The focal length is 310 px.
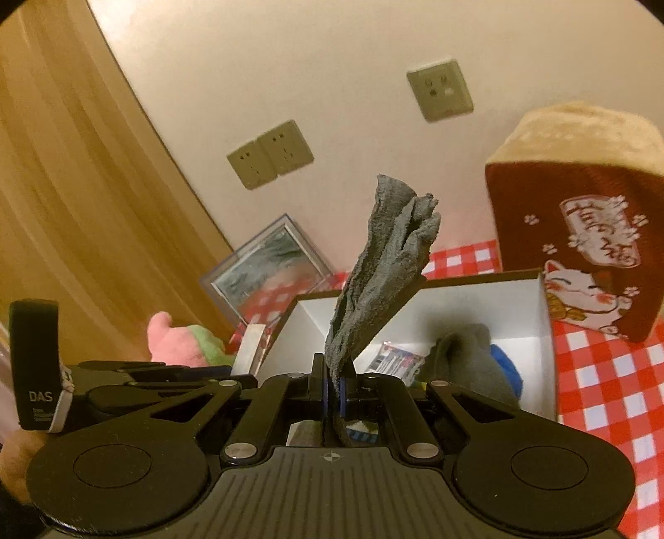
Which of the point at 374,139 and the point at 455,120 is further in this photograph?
the point at 374,139

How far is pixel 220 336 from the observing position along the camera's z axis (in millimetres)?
648

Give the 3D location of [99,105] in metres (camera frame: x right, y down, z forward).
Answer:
(-0.474, -0.372, 0.419)

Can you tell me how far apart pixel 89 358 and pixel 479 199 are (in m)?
0.714

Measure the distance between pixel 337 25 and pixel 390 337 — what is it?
1.611 feet

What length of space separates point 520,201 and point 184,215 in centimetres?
62.2

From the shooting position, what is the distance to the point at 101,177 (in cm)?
43.7

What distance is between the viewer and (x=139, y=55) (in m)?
0.432

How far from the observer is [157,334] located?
479 mm

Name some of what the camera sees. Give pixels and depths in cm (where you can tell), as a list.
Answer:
- box [547, 339]
- towel [382, 265]: 10.2 cm

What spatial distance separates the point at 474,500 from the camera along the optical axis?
41 mm

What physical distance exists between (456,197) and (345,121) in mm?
231

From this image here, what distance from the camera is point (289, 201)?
1.981ft

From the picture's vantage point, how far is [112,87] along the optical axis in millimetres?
440

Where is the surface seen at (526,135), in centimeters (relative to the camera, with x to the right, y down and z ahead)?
(22.1, -17.2, 27.1)

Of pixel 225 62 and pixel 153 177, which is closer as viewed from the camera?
pixel 225 62

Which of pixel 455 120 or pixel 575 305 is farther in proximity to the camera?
pixel 455 120

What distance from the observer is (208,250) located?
66.2 centimetres
